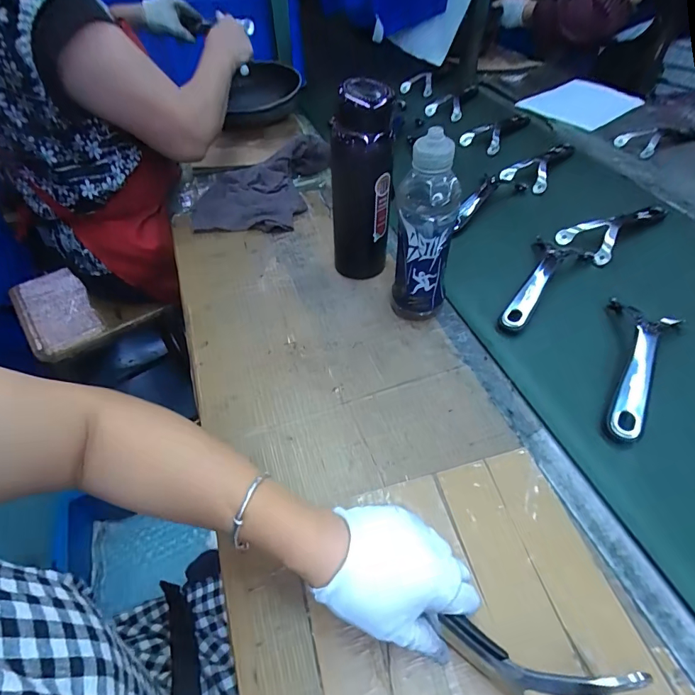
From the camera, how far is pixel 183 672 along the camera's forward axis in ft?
1.217

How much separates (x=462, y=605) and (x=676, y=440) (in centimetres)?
30.7

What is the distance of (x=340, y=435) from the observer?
445mm

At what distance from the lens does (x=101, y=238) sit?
0.732 meters

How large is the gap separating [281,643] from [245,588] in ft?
0.173

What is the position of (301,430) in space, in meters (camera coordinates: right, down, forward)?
(-0.050, 0.090, 0.451)

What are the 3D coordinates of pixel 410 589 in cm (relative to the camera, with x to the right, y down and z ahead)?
(4.4, 16.9, 29.0)

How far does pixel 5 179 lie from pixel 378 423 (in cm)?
127.0

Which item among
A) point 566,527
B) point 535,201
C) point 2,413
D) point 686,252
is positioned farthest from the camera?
point 535,201

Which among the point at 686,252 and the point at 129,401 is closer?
the point at 129,401

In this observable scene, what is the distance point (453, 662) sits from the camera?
31.4 cm

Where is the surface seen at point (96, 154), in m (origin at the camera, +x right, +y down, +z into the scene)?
(-0.393, -0.303, 0.651)

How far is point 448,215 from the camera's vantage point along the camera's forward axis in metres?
0.443

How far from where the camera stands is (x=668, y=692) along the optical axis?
11.83 inches

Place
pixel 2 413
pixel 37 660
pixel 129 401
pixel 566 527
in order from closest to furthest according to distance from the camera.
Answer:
1. pixel 37 660
2. pixel 2 413
3. pixel 129 401
4. pixel 566 527

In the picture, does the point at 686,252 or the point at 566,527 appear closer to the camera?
the point at 566,527

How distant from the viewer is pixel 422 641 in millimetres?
302

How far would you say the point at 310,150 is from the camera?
804mm

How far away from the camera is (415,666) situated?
1.032ft

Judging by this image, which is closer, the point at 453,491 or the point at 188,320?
the point at 453,491

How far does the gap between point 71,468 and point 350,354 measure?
0.311 m

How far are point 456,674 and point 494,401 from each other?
0.840 feet

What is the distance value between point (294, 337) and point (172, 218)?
0.396m
